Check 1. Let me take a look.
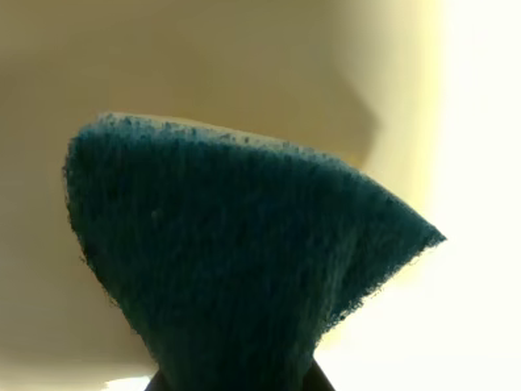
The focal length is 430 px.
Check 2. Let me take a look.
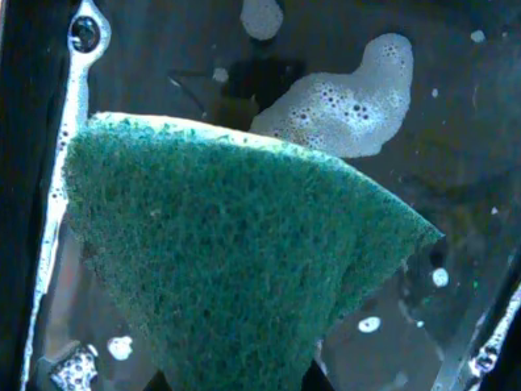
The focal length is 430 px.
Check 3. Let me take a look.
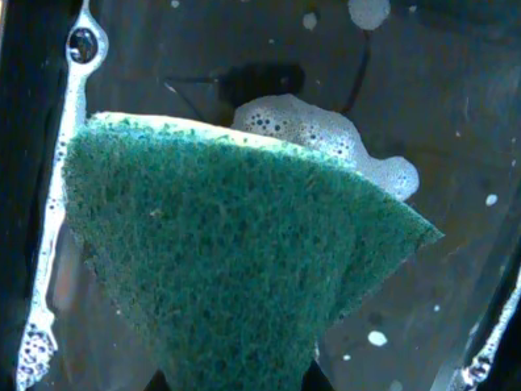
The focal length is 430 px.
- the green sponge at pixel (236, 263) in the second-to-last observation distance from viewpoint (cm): 6.6
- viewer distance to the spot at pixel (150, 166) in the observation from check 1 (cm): 6.4
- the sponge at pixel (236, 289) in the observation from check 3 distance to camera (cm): 6.7
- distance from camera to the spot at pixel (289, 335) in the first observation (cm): 6.6
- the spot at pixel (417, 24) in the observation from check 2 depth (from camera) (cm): 14.3
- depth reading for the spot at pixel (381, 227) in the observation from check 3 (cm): 7.9
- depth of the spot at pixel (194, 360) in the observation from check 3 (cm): 6.6
